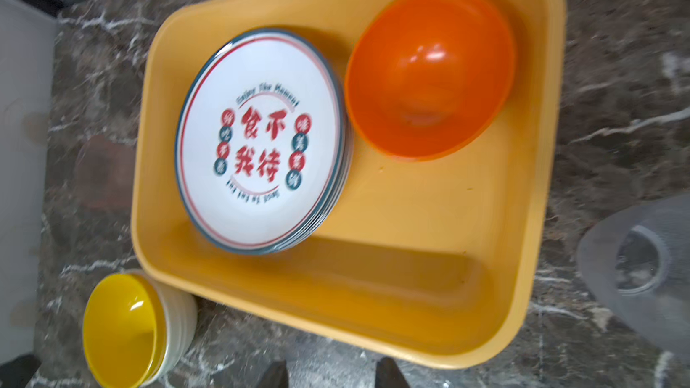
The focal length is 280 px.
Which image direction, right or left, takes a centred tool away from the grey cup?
Left.
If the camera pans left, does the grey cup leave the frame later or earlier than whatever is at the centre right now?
Earlier.
